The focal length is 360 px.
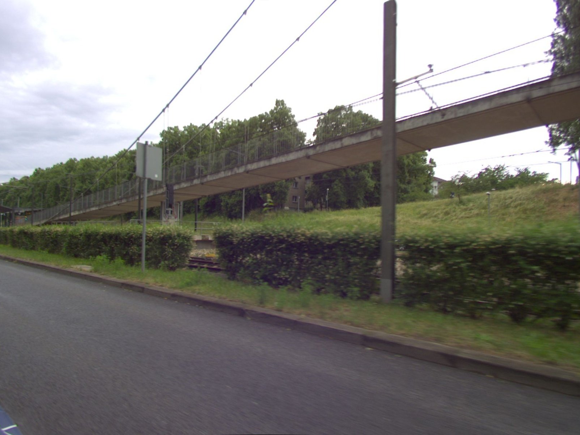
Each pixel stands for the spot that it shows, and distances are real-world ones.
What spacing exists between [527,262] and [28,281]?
10328 millimetres

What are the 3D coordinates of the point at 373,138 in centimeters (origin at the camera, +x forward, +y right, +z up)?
(1314, 297, 276)

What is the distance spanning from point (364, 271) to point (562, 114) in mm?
9391

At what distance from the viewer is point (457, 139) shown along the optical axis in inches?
546

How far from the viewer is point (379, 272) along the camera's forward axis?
6.78 meters

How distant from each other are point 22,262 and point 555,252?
50.2 feet

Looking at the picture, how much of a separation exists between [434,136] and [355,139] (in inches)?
108

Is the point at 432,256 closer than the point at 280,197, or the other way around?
the point at 432,256

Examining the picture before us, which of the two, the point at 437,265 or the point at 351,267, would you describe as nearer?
the point at 437,265

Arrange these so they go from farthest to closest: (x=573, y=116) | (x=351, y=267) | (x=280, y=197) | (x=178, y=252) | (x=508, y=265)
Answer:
(x=280, y=197) > (x=573, y=116) > (x=178, y=252) > (x=351, y=267) > (x=508, y=265)

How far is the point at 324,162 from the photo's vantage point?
54.5 ft

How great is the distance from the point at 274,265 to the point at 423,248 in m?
3.26

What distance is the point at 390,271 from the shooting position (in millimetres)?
6435

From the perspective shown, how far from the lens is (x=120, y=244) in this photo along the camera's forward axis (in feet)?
40.3

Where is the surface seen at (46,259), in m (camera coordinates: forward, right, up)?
(12.69, -8.91, -1.49)

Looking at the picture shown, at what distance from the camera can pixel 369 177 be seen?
202ft

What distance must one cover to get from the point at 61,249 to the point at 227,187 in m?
9.87

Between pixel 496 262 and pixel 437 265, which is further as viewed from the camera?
pixel 437 265

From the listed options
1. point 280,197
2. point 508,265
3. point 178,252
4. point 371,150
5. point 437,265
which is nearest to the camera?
point 508,265

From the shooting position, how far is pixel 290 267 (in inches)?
310

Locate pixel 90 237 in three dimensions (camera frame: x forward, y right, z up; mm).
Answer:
(13610, -7758, -744)

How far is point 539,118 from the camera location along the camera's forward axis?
1189cm

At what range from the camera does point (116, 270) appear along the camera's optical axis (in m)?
9.16
